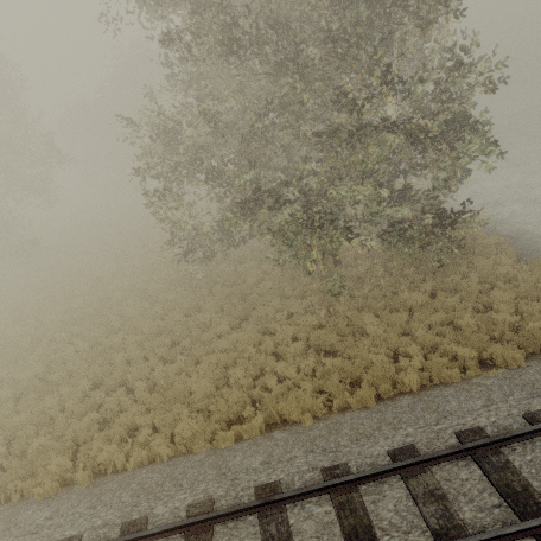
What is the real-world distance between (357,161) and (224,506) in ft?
27.9

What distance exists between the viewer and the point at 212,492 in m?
7.34

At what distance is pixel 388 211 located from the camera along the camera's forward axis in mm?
14010

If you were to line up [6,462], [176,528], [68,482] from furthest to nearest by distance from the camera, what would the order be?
[6,462] > [68,482] > [176,528]

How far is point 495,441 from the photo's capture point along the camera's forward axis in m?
7.00

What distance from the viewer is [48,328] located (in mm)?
17485

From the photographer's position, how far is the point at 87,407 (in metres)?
11.3

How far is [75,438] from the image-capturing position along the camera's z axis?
10.7 m

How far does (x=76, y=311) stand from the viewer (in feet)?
61.9

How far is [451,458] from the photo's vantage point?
6.98m

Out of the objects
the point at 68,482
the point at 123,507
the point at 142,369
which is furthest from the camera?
the point at 142,369

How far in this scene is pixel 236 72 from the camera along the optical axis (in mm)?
16402

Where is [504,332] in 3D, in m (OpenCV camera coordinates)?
(6.56, 1.82, 10.87)

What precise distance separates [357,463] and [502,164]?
83.0 ft

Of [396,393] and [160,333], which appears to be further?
[160,333]

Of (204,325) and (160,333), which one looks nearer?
(204,325)

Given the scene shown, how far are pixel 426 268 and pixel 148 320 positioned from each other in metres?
11.2

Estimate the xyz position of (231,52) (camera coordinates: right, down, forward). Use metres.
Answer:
(-0.93, -5.02, 9.49)

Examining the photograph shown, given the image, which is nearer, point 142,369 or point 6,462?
point 6,462

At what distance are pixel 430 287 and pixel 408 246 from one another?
164 centimetres

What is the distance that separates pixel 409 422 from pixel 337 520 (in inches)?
110

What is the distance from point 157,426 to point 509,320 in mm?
10447
